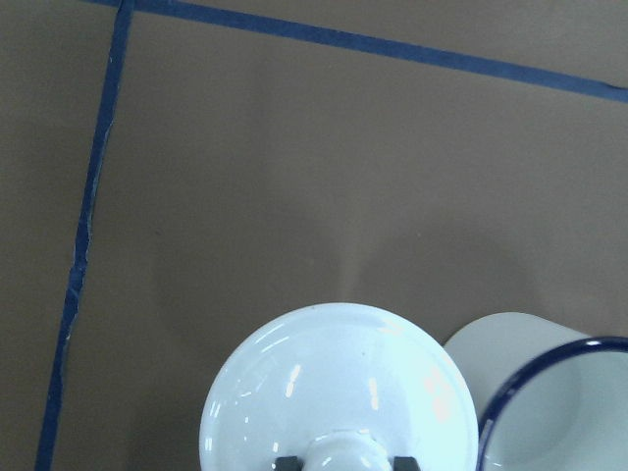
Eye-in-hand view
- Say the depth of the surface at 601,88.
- 276 mm.
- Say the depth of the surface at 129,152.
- 272 mm.
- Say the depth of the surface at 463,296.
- 279 mm.
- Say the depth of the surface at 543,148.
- 277 mm.
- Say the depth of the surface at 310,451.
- 167 mm.
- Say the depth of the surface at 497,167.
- 277 mm.
